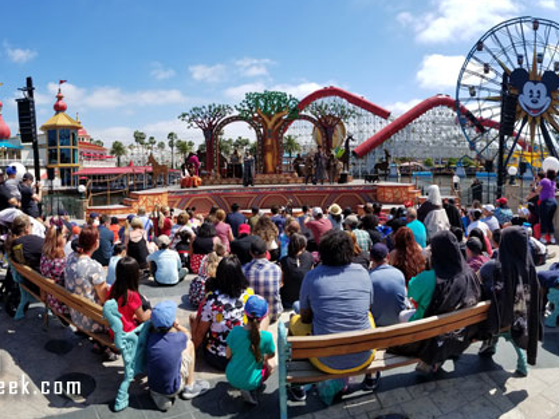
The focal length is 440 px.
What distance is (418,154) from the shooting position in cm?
5968

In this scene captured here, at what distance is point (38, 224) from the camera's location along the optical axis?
20.2 ft

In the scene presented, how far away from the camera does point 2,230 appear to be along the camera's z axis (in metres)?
6.45

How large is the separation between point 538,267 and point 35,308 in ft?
23.8

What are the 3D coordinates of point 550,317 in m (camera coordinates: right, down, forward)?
(2.93, 1.18, 4.59)

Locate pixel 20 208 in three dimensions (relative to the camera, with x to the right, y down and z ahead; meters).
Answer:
(-4.02, -0.02, 7.20)

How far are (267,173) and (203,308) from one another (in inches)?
796

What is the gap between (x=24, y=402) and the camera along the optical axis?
366 cm

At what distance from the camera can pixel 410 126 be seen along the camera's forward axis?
5171 centimetres

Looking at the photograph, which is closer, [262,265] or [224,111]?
[262,265]

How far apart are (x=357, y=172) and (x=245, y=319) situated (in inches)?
1579

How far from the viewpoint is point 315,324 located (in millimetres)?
3045

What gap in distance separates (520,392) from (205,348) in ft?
8.67

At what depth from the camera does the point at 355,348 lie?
281 cm

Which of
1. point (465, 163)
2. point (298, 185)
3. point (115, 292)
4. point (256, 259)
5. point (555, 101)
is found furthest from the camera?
point (465, 163)

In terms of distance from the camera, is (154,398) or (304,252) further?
(304,252)

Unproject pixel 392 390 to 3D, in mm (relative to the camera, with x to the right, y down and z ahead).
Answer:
(909, 1455, 3496)

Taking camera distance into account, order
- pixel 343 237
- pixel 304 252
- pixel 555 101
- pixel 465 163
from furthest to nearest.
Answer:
pixel 465 163 → pixel 555 101 → pixel 304 252 → pixel 343 237

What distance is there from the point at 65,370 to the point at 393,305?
300 cm

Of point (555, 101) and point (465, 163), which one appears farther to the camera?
point (465, 163)

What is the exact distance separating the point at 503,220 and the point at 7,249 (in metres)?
7.63

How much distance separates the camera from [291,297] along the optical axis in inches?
213

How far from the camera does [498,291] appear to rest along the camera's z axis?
337 centimetres
